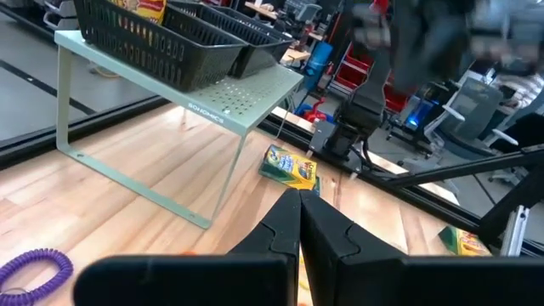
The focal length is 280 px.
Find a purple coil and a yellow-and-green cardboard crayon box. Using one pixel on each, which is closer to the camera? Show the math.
Purple coil: at (44, 254), depth ≈ 24.6 cm
Yellow-and-green cardboard crayon box: at (286, 167), depth ≈ 49.0 cm
Depths: 24.6 < 49.0
Answer: purple coil
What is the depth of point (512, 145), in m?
2.810
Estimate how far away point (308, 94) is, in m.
3.508
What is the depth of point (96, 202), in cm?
31.4
